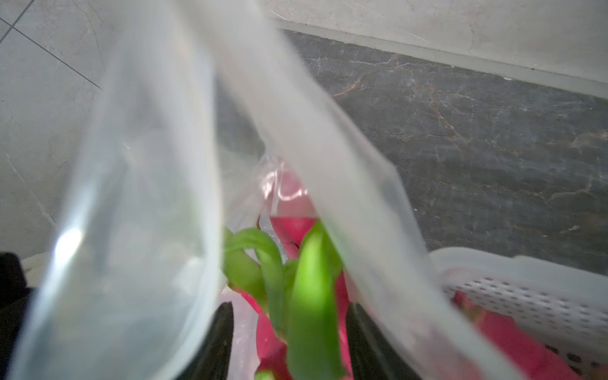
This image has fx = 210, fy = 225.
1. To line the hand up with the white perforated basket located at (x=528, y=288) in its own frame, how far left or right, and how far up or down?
right by 15.8 cm, then down by 3.1 cm
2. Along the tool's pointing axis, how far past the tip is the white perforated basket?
approx. 3.9 cm
